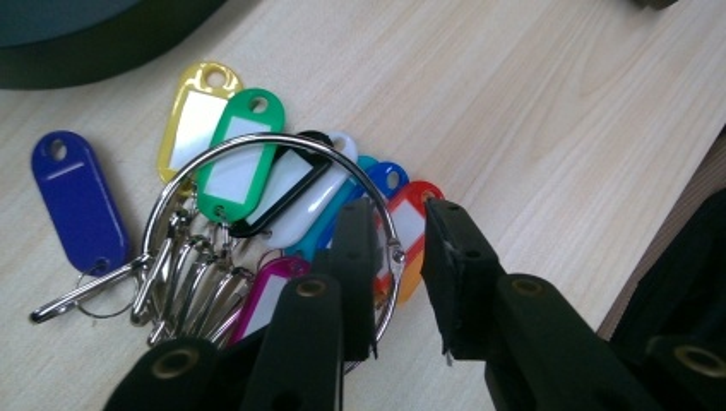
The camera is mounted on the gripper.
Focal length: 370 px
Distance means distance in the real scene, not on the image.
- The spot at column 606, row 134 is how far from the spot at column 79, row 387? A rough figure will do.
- ~23 centimeters.
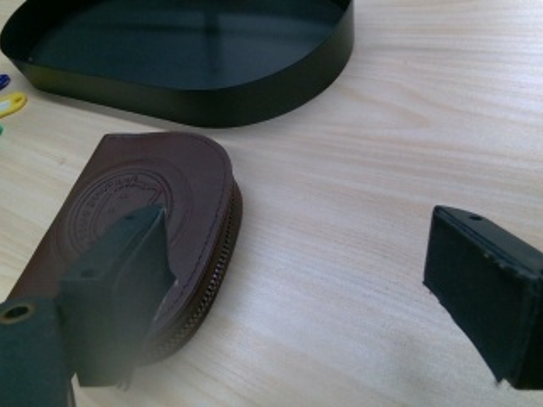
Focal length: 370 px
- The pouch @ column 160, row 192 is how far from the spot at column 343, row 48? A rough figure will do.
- ~14 centimeters.
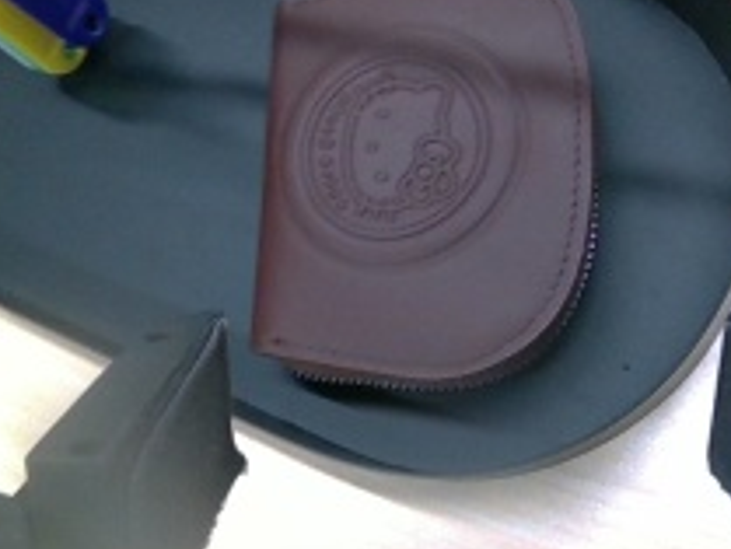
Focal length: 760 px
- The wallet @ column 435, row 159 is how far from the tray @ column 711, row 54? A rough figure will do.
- ~8 centimeters.
